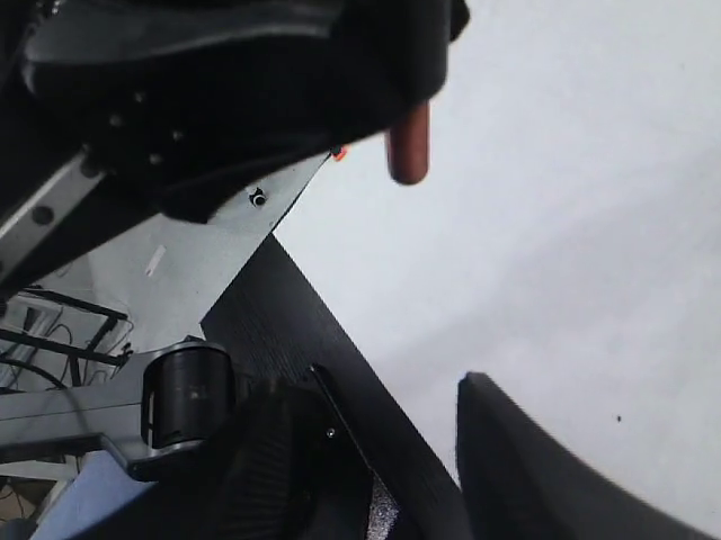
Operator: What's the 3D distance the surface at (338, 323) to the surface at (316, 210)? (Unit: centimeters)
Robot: 17 cm
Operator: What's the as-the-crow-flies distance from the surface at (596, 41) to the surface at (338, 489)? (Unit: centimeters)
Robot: 46 cm
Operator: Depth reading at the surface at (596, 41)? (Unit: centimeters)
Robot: 50 cm
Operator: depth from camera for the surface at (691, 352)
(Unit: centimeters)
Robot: 36 cm
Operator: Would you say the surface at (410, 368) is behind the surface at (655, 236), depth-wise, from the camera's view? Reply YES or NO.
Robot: YES
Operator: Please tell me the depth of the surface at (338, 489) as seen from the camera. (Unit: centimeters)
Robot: 49 cm
